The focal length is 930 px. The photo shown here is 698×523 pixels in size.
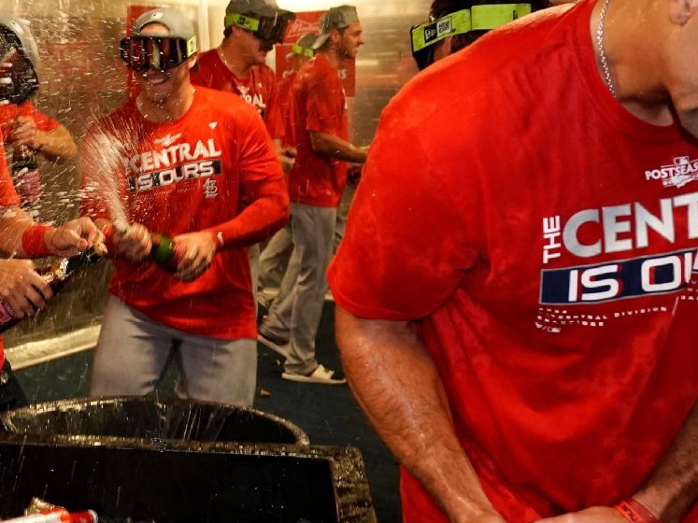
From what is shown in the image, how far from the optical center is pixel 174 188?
338 centimetres

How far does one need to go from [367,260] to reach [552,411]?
0.40 metres

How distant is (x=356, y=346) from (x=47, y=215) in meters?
3.27

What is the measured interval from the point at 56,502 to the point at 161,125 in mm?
1779

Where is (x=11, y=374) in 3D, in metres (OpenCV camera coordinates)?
(-1.08, 0.36, 2.96)

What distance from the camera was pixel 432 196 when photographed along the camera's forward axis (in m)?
1.36

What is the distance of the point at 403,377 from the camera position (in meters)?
1.53

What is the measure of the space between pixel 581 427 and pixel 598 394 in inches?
2.4

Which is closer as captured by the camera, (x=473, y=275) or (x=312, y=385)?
(x=473, y=275)

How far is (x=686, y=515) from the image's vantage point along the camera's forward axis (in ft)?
5.17

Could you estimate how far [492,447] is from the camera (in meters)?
1.58

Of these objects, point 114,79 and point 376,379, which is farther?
point 114,79

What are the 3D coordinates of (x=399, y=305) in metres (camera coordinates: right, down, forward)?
(0.08, 0.07, 1.48)

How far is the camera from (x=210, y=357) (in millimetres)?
3389

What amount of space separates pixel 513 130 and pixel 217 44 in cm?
724

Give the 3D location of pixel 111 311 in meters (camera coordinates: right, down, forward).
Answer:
(-0.86, 0.18, 3.36)

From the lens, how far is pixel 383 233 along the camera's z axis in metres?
1.41

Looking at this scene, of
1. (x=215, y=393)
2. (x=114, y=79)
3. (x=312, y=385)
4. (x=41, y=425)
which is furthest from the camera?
(x=114, y=79)

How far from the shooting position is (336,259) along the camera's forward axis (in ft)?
4.95

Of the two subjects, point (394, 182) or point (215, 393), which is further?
point (215, 393)

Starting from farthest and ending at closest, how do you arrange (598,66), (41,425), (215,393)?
1. (215,393)
2. (41,425)
3. (598,66)

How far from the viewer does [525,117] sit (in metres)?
1.34

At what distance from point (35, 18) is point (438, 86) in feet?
19.3
